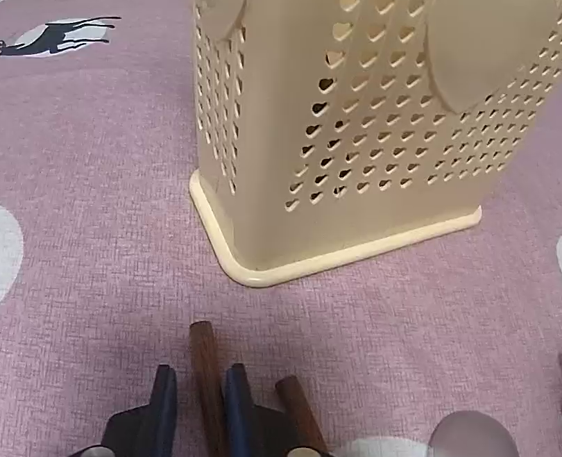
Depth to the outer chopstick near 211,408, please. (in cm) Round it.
Estimated at 12 cm.
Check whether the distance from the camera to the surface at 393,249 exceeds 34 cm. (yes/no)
No
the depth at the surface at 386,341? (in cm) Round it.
Its depth is about 15 cm.
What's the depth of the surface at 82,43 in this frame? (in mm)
Roughly 255 mm.
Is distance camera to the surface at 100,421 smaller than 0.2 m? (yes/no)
Yes
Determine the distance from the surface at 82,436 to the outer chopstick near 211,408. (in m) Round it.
About 0.04 m.
